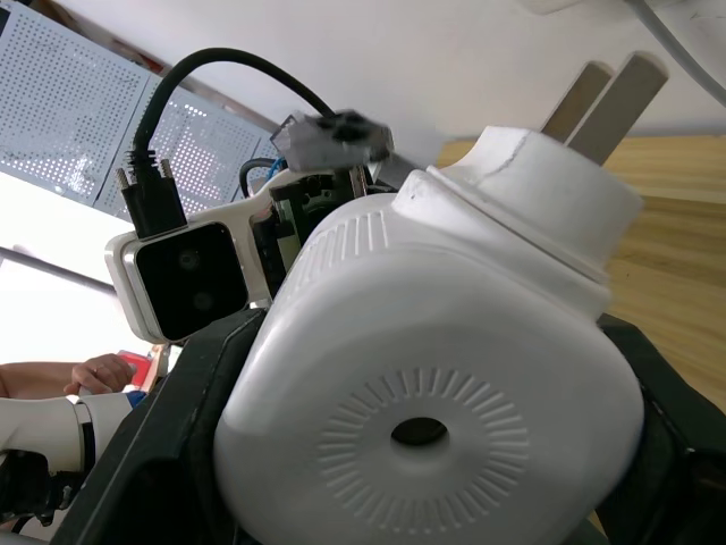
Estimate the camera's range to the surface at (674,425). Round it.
The surface at (674,425) sits about 6 centimeters away.
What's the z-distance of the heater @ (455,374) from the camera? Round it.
About 6 centimeters.
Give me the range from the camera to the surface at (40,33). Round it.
Its depth is about 118 centimeters.
